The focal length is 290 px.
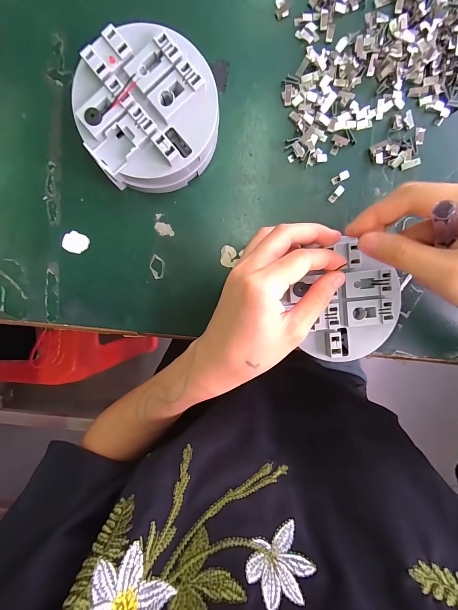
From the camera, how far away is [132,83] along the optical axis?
20.4 centimetres

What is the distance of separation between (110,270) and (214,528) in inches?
8.00

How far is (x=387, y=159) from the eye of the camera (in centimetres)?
24.7

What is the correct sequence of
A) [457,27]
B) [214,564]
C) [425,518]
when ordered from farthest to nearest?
[457,27] > [425,518] > [214,564]

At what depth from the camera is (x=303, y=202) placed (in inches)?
10.01

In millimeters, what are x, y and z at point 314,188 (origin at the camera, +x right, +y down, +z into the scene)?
(74, -101, 252)

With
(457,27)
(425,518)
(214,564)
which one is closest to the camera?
(214,564)

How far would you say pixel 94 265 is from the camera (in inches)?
9.78

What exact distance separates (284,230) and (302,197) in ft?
0.23

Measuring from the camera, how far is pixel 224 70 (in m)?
0.24

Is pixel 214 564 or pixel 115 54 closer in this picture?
pixel 214 564

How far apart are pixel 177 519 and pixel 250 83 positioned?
0.33 meters

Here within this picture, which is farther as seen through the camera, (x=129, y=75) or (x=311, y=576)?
(x=129, y=75)

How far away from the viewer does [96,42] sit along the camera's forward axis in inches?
7.90

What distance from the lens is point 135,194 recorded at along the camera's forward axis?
0.809ft

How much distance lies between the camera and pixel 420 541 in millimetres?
183

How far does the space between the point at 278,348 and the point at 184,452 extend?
0.11 meters

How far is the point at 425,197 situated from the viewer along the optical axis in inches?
6.73

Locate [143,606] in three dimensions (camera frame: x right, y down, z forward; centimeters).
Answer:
(-4.4, 15.5, 14.9)

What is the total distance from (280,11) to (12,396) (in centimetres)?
125.4

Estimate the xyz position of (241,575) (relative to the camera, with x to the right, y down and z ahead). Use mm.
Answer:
(7, 147, 158)

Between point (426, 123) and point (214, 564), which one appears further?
point (426, 123)

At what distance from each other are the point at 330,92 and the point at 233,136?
0.09 metres
